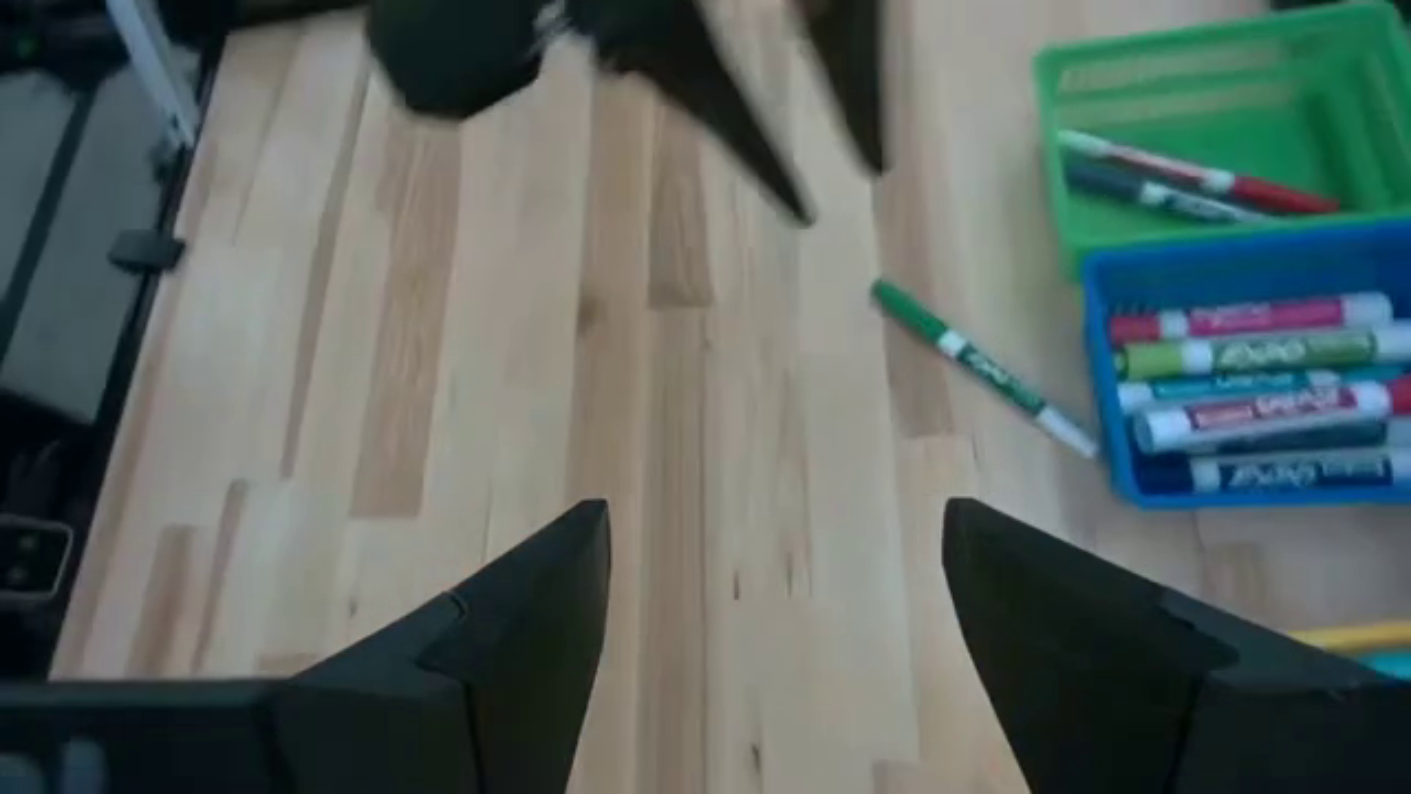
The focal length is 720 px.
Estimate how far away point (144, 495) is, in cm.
44.6
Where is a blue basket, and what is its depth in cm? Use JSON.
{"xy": [1275, 263], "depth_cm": 30.8}
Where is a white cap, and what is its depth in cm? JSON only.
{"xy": [1162, 428], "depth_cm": 30.2}
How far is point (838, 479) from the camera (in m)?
0.36
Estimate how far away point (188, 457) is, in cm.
44.8
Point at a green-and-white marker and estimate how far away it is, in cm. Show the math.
Pixel: (898, 305)
Edges: (874, 286), (1096, 453)
Span in pixels = sqrt((1096 - 874)^2 + (453 - 286)^2) = 278 px
Real span ≈ 13.7 cm
Distance = focal length * real span / span in pixels = 720 * 13.7 / 278 = 35.5 cm
